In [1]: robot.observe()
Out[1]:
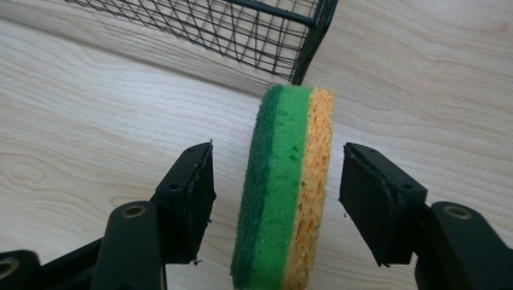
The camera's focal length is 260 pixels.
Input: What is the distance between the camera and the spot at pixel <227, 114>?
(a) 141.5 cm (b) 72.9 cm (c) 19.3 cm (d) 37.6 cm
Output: c
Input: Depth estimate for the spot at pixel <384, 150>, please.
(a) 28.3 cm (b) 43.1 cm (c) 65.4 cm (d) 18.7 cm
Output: d
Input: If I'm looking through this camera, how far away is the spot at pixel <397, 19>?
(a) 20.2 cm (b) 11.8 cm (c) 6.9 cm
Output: a
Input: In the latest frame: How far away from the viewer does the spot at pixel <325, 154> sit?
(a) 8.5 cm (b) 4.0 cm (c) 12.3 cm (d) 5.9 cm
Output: a
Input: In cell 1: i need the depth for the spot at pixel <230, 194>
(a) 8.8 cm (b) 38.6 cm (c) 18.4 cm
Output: c
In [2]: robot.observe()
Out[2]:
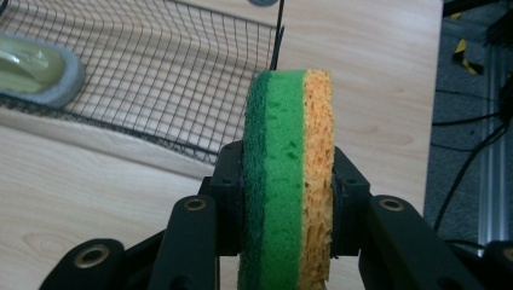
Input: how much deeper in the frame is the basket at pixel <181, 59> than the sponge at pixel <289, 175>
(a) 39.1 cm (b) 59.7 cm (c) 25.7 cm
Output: c
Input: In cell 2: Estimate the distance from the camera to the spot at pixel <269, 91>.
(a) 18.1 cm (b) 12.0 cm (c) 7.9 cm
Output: c
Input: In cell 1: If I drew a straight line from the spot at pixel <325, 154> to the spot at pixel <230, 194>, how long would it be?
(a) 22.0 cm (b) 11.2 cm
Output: b
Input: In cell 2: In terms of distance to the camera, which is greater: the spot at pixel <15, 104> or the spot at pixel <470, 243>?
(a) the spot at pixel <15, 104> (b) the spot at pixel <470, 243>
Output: b
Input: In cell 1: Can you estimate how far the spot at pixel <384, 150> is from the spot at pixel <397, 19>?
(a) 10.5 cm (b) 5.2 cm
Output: a
